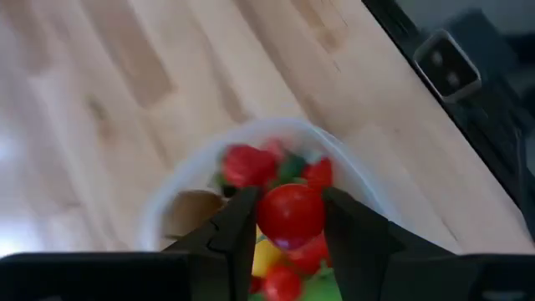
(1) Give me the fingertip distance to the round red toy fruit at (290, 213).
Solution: 17 mm
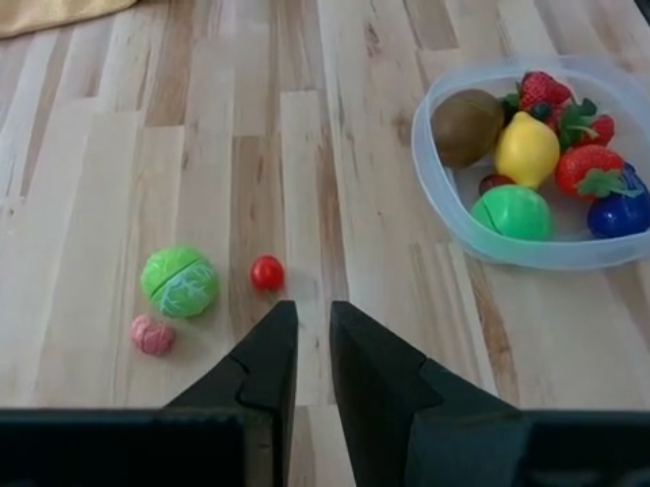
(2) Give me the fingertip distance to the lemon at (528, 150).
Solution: 269 mm
